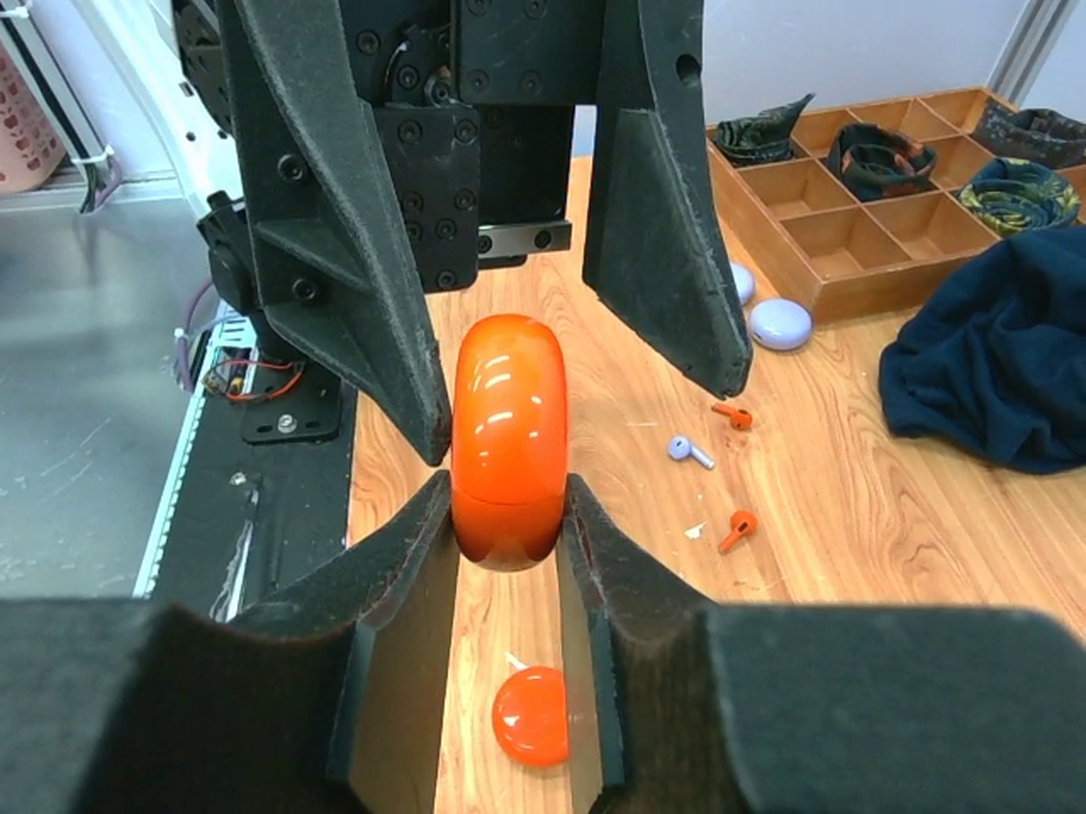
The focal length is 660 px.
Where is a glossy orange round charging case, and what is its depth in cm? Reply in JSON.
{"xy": [508, 438], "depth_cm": 10.8}
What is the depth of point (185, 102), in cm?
38.7
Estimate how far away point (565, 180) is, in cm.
20.4
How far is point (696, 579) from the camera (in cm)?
40.8
